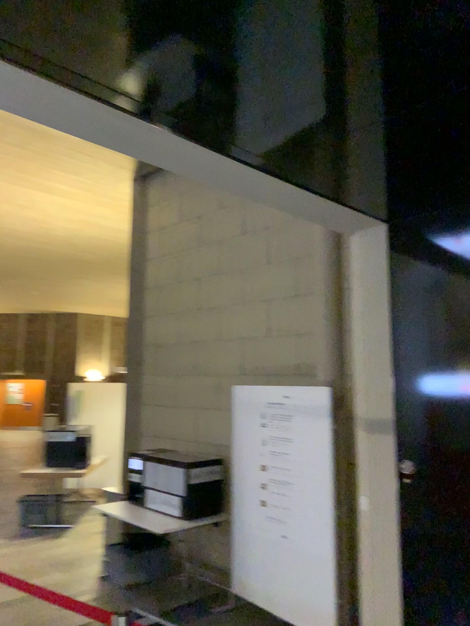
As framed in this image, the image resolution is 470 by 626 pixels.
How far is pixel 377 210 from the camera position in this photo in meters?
3.49

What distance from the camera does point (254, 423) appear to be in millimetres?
4750

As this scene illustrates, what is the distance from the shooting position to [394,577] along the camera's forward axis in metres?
3.16

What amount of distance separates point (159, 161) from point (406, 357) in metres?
1.90

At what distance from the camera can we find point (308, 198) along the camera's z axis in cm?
286

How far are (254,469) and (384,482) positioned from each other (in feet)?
5.47

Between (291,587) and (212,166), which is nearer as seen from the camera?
(212,166)

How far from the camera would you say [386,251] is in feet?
11.2

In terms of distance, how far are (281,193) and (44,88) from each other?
4.32 ft

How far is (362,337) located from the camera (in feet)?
11.5

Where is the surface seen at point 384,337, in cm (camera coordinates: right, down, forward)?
(97, 20, 336)

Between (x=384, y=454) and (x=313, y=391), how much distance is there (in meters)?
0.95

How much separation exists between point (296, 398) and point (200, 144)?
8.53 ft

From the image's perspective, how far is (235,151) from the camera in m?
2.39

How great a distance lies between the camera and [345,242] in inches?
165

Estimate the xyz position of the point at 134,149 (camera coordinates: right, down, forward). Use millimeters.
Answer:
(-433, -685, 2264)

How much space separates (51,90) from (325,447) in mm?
3105

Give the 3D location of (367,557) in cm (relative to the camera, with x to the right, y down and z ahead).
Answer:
(88, 167, 344)

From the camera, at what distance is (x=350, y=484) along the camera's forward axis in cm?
392
